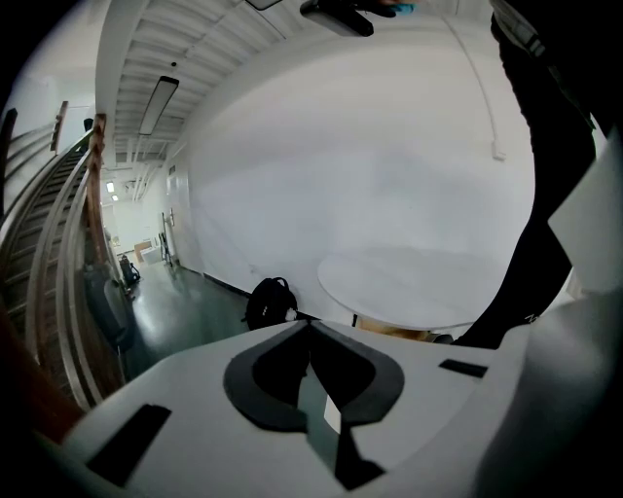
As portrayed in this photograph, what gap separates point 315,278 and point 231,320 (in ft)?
3.079

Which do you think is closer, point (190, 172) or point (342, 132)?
point (342, 132)

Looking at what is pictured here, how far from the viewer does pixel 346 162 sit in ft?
2.425

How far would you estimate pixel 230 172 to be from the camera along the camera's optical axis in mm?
1154

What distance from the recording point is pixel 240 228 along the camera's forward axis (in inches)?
49.83

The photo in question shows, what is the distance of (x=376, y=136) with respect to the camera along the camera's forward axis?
0.622 meters

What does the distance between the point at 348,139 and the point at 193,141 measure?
6.524ft

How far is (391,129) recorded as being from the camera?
574 mm

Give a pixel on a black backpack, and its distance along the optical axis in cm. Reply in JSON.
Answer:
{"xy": [270, 301], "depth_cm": 90.7}

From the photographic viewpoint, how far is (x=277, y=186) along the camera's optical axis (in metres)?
0.977

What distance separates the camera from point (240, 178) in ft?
3.651

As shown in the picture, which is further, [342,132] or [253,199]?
[253,199]

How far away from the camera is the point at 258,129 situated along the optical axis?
0.914 m

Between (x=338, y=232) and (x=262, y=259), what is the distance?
0.714 meters

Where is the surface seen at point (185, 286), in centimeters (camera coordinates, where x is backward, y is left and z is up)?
(-176.2, 184.2, -55.0)

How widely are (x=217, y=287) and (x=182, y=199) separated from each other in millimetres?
1425

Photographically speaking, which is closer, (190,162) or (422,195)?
(422,195)

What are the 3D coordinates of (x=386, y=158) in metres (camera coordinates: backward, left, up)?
(-0.635, -0.396, 0.471)
